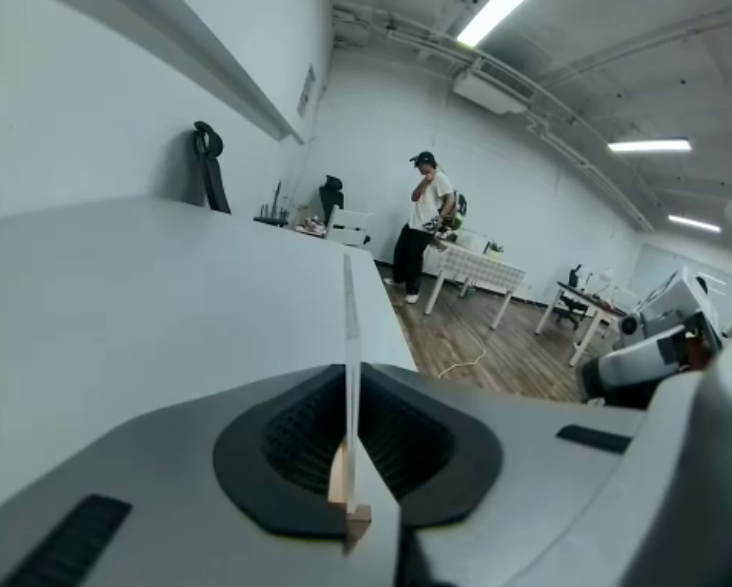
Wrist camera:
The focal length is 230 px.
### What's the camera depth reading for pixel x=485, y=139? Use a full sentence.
The estimated depth of pixel x=485, y=139 from the camera is 2.76 m.

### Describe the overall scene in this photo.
A wide, distorted view shows a room with white walls, a wood-look floor and strip lights on the ceiling. A person in a cap stands near a cloth-covered table, with another table and a chair farther right. In the foreground, dark gripper fingers are around a thin upright piece above a pale surface.

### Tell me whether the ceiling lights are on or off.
They are on.

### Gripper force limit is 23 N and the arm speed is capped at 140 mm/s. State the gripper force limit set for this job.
23 N

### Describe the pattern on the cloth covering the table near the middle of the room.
The cloth has a checked grid pattern on a pale background.

